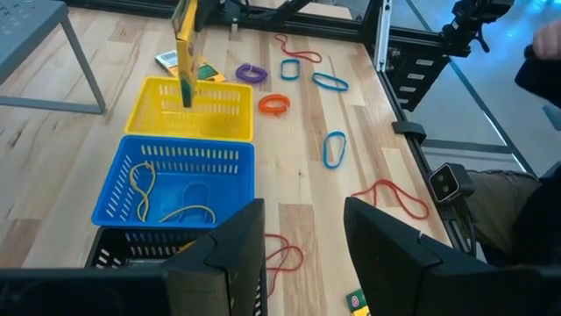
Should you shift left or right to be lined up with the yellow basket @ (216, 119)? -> Left
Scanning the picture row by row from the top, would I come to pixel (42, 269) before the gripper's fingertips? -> No
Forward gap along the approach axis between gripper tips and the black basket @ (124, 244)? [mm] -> About 138 mm
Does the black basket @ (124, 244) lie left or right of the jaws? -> Left
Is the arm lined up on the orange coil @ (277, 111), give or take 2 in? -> Yes
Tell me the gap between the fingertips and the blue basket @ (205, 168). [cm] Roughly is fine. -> About 29 cm
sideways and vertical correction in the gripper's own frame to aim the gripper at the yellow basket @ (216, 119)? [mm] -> Left by 114 mm, down by 37 mm
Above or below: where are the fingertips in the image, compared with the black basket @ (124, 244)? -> Above
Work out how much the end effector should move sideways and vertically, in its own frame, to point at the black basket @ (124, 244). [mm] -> Left by 169 mm, down by 119 mm
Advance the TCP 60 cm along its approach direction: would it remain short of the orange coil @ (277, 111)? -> No
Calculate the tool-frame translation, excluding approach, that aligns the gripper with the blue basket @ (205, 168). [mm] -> Left by 112 mm, down by 81 mm
